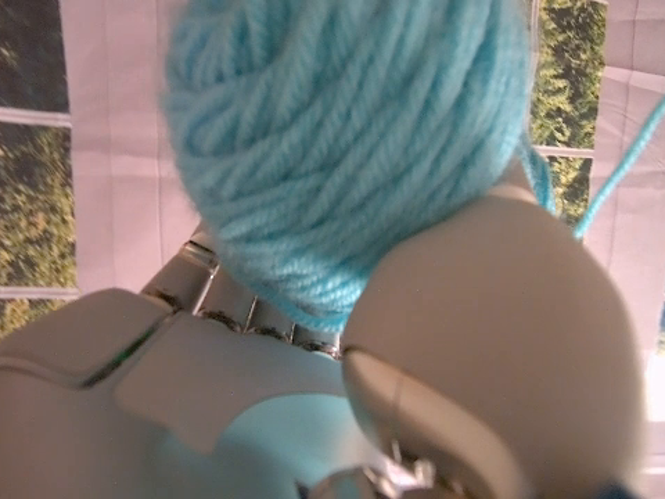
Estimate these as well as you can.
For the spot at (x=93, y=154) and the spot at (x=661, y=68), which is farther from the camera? the spot at (x=661, y=68)
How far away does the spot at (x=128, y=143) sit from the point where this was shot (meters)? 0.369 metres
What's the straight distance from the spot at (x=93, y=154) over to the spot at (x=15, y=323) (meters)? 0.227 metres
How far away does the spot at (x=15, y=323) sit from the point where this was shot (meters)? 0.361 metres
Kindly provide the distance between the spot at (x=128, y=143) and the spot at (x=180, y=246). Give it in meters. 0.133 metres
